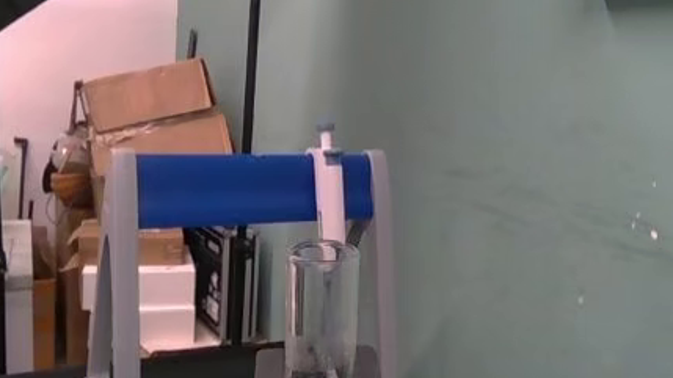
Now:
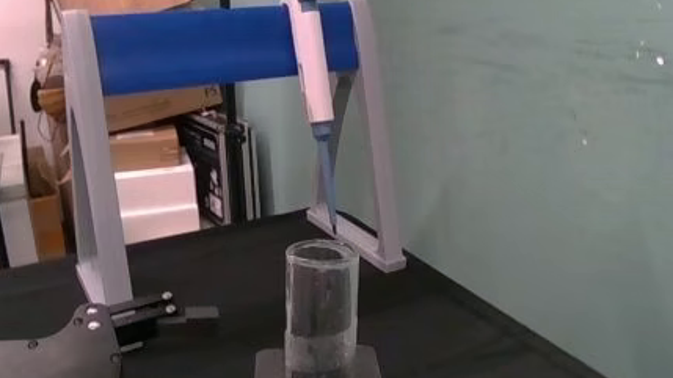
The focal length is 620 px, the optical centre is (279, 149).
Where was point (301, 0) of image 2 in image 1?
[327, 155]
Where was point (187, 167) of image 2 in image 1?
[189, 267]
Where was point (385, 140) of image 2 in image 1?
[392, 287]
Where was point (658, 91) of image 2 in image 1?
[652, 263]
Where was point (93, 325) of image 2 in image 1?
out of view
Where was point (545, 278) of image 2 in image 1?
out of view
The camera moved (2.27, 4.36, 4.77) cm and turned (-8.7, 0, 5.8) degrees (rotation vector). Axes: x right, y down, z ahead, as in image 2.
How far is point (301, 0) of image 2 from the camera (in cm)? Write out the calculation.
Same point in image 1: (327, 155)
Lens distortion: small
Without the rotation = (327, 155) rotated by (8.7, 0, -5.8) degrees = (323, 55)
Parallax in y = 55 - 0 = 55 px
Pixels from centre = 55 - 149 = -94 px
Depth = (focal length * move down - pixels from centre * move ahead) / parallax = (620 * 4.36 - (-94) * 4.77) / 55 = (2703.2 - (-448.38)) / 55 = 3151.58 / 55 = 57.3 cm
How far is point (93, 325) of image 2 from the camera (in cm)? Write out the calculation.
Same point in image 1: out of view, so can't triangulate
Depth ≈ 32.7 cm
